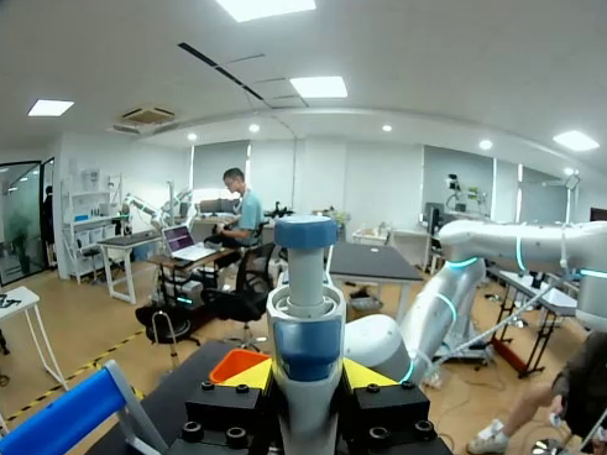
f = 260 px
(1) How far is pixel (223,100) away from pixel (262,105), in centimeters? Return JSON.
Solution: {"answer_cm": 60.9}
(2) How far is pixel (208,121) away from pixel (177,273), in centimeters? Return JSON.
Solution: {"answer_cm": 258.4}
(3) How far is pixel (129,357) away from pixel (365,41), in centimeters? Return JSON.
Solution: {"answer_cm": 329.1}
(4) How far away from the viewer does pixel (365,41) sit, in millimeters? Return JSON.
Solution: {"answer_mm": 1757}
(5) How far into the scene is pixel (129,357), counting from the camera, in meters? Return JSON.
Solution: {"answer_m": 1.643}
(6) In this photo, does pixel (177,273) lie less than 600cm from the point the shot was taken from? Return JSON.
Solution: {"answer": true}
